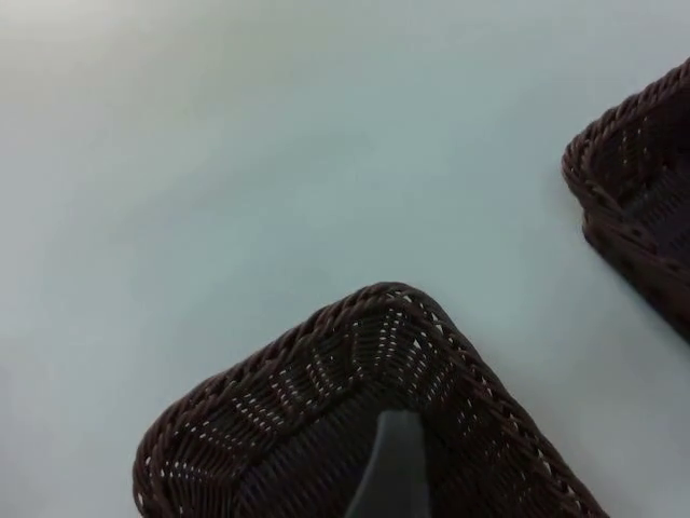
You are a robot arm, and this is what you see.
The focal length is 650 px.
From the viewpoint of this photo, pixel [197, 205] is 482 mm away.
The distance of pixel [256, 312] from pixel [104, 95] is about 229 mm.
Along the camera's viewing axis, pixel [259, 481] is 86 mm out.
The camera is separated from pixel [256, 312] by 445 mm.
